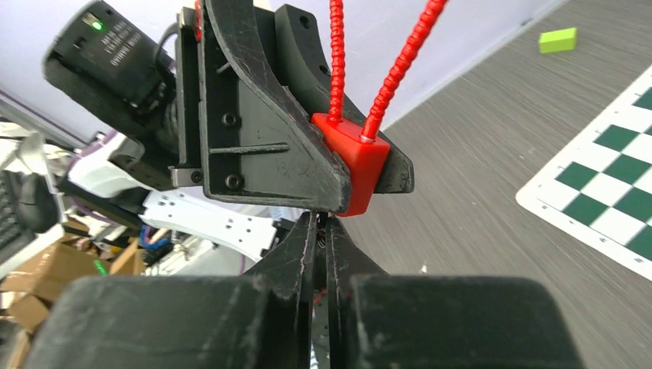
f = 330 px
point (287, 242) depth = 108 millimetres
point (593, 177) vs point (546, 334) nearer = point (546, 334)
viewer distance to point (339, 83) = 131 millimetres
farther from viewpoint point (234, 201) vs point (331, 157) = point (234, 201)
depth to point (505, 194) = 491 millimetres
